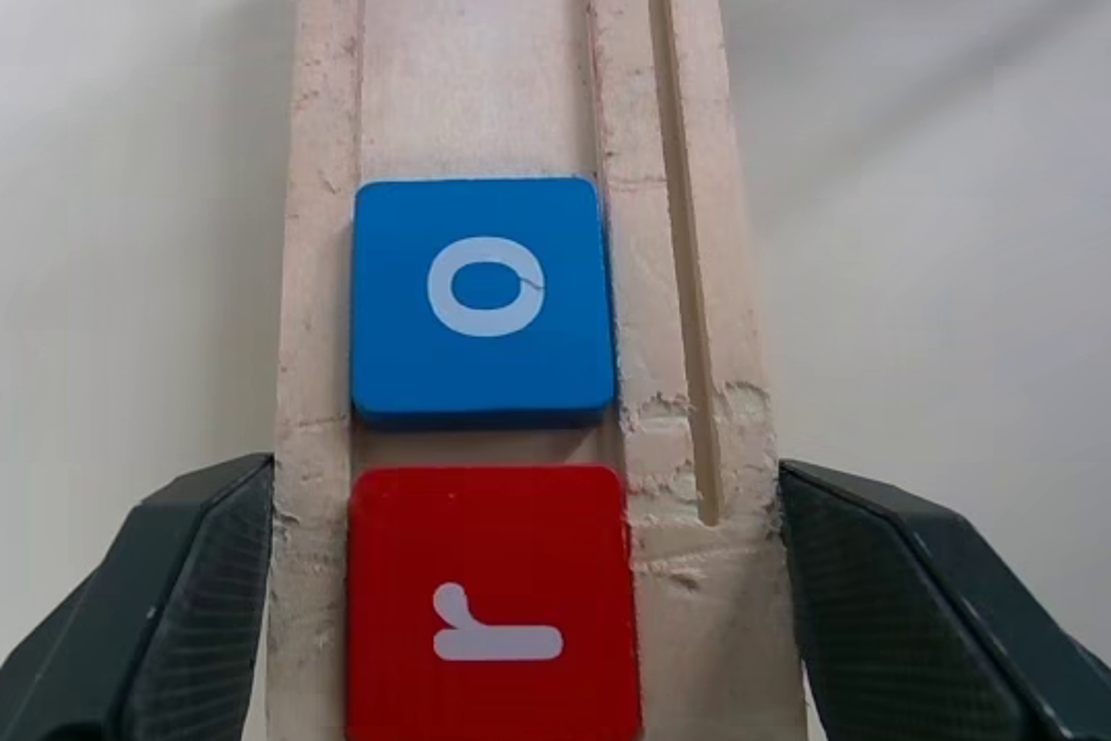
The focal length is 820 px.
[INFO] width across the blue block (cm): 3.2
